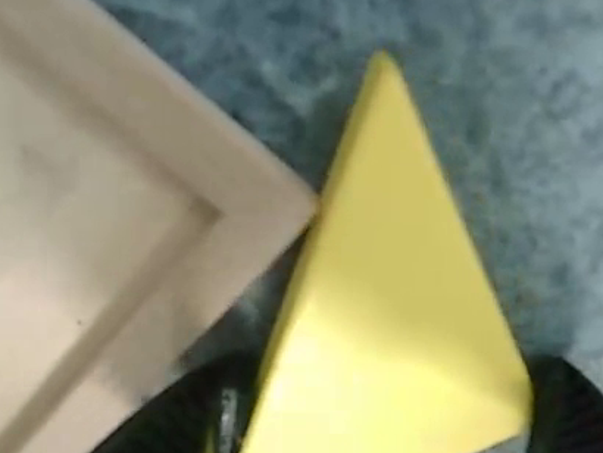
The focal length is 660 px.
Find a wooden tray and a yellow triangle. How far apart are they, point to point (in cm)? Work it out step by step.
Wooden tray: pixel (52, 212), depth ≈ 10.5 cm
Yellow triangle: pixel (396, 377), depth ≈ 10.5 cm
Difference across the image ≈ 6.0 cm
Depth difference = 10.5 - 10.5 = 0.0 cm
Straight-line distance = sqrt(difference across the image^2 + depth difference^2) = sqrt(6.0^2 + 0.0^2) = 6.0 cm
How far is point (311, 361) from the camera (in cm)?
10.3
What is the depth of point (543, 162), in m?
0.101
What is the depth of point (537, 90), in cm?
9.7
